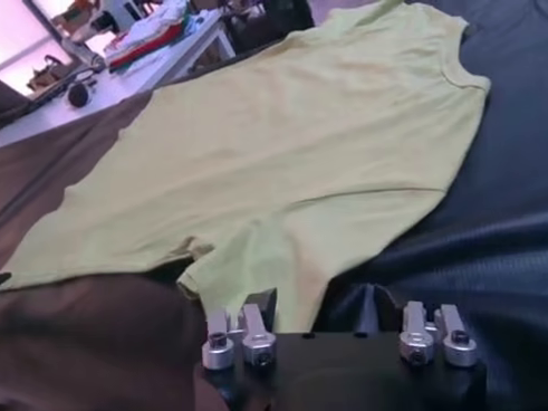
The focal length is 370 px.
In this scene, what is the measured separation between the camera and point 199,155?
453 mm

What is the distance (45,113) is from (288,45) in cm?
82.0

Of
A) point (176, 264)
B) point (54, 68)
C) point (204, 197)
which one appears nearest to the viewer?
point (176, 264)

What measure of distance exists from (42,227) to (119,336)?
10.51 inches

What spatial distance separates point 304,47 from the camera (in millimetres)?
560

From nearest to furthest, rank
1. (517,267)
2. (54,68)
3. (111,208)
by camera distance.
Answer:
(517,267), (111,208), (54,68)

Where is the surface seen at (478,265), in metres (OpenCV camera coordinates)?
(0.122, 0.035, 0.207)

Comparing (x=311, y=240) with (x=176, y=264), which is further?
(x=176, y=264)

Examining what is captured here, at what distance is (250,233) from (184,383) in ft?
0.393

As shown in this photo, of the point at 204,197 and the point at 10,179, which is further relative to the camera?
the point at 10,179

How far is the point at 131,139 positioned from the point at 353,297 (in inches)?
17.98

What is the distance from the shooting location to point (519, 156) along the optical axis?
244 millimetres

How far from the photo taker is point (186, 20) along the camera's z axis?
3.629 ft

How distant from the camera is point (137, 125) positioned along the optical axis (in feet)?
1.993

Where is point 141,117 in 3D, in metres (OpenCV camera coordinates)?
(-0.215, -0.143, 0.626)

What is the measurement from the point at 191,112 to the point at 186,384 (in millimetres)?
397

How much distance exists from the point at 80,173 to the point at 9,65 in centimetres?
358.7

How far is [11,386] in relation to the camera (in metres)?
0.328

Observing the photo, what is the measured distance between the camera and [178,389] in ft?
0.825

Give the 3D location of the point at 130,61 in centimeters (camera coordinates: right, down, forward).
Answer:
(-40.8, -40.9, 109.7)

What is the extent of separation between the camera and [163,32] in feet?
3.493

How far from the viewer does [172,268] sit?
0.337 meters

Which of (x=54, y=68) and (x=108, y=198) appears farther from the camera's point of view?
(x=54, y=68)
